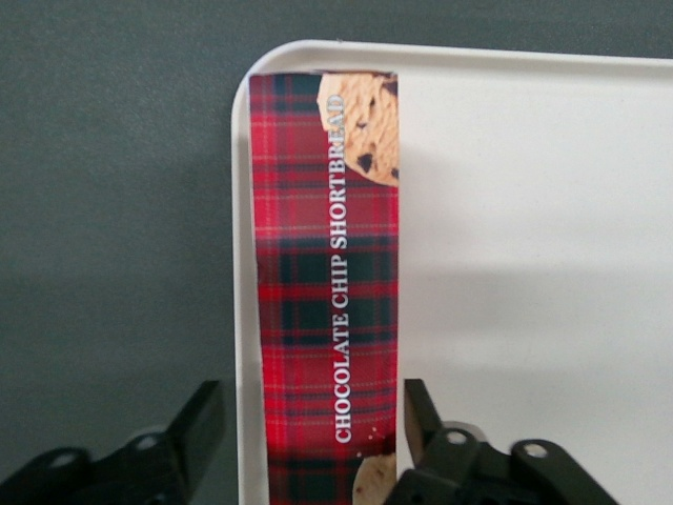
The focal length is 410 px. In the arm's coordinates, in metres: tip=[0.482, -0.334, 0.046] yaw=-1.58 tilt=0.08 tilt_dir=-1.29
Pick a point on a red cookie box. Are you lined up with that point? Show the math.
Red cookie box: pixel (326, 264)
Spot straight below the gripper: (309, 388)
Error right in the image ≈ 0.005 m
Error up in the image ≈ 0.055 m
Image right, in the arm's axes = (cos(yaw), sin(yaw)) = (cos(-1.58), sin(-1.58)) = (-0.009, -1.000)
Image up, in the arm's axes = (-sin(yaw), cos(yaw)) = (1.000, -0.009)
Move = error right × image right + error up × image up = 0.005 × (-0.009, -1.000) + 0.055 × (1.000, -0.009) = (0.055, -0.005) m
Goal = tip + move = (0.482, -0.334) + (0.055, -0.005) = (0.537, -0.339) m
Distance to move = √(0.055² + (-0.005)²) = 0.055 m
Lined up (within 0.02 m)? 0.055 ≥ 0.02, so no
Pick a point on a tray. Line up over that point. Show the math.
Tray: pixel (526, 264)
Spot straight below the gripper: (309, 388)
Error right in the image ≈ 0.111 m
Error up in the image ≈ 0.041 m
Image right, in the arm's axes = (cos(yaw), sin(yaw)) = (cos(-1.58), sin(-1.58)) = (-0.009, -1.000)
Image up, in the arm's axes = (-sin(yaw), cos(yaw)) = (1.000, -0.009)
Move = error right × image right + error up × image up = 0.111 × (-0.009, -1.000) + 0.041 × (1.000, -0.009) = (0.040, -0.111) m
Goal = tip + move = (0.482, -0.334) + (0.040, -0.111) = (0.522, -0.445) m
Distance to move = √(0.040² + (-0.111)²) = 0.118 m
Already lined up (within 0.02 m)? 0.118 ≥ 0.02, so no
